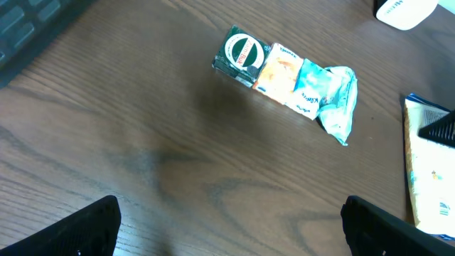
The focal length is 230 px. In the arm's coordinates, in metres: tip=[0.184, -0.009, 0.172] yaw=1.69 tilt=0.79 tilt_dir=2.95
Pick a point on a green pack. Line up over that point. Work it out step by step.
Green pack: pixel (239, 60)
Where the gripper would land: (180, 200)
Gap right in the image ≈ 0.060 m
Gap up in the image ≈ 0.177 m
Image right, in the arm's axes = (cos(yaw), sin(yaw)) = (cos(1.69), sin(1.69)) = (-0.119, 0.993)
Image up, in the arm's axes = (-sin(yaw), cos(yaw)) = (-0.993, -0.119)
Move = gap right × image right + gap up × image up = 0.060 × (-0.119, 0.993) + 0.177 × (-0.993, -0.119) = (-0.183, 0.039) m
Goal = tip + move = (0.184, -0.009) + (-0.183, 0.039) = (0.001, 0.030) m
Distance to move = √((-0.183)² + 0.039²) = 0.187 m
Lined up before the move (within 0.02 m)? 0.187 ≥ 0.02, so no
